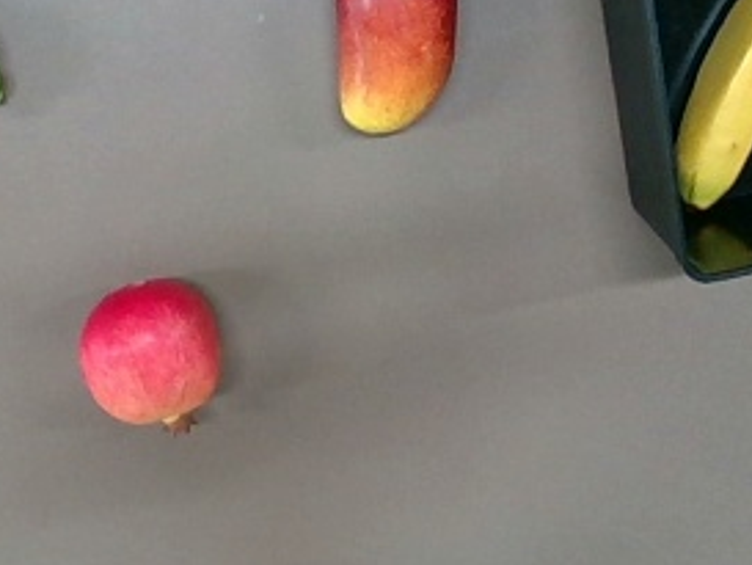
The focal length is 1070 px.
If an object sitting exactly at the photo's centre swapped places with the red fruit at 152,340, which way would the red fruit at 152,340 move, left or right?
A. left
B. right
B
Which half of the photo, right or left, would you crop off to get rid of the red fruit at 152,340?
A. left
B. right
A
